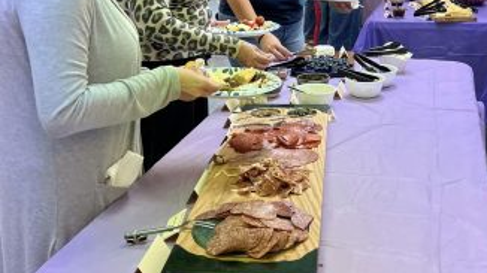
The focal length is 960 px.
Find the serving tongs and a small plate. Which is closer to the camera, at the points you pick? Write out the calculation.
Serving tongs: at (157, 230), depth ≈ 234.9 cm
Small plate: at (250, 87), depth ≈ 294.2 cm
Compare the depths: 234.9 < 294.2
Closer: serving tongs
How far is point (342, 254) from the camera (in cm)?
229.5
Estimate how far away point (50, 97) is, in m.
2.315
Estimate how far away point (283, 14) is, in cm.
391.3
